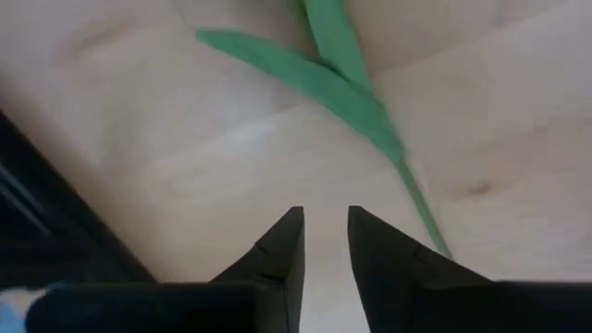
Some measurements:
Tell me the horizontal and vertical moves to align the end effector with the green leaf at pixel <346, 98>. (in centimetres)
right 1.1 cm and up 3.8 cm
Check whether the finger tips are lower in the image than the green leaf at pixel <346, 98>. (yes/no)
yes
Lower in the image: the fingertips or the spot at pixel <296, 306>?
the spot at pixel <296, 306>
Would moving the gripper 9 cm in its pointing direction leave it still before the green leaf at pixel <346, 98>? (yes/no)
no
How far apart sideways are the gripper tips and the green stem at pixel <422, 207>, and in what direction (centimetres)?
right 5.6 cm
